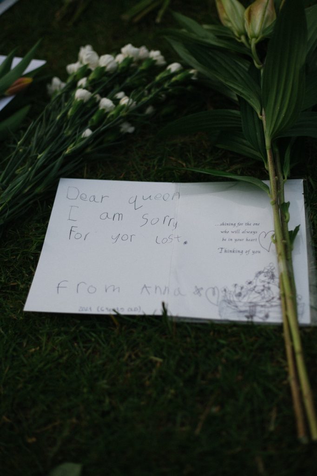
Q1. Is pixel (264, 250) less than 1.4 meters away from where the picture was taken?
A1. Yes.

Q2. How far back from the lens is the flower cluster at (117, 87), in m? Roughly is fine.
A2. 0.78 meters.

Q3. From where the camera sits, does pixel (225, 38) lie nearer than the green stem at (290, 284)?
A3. No.

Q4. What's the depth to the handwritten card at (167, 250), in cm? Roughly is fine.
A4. 68 centimeters.

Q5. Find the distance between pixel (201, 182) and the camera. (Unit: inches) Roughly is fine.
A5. 28 inches.

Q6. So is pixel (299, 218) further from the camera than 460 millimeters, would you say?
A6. Yes.

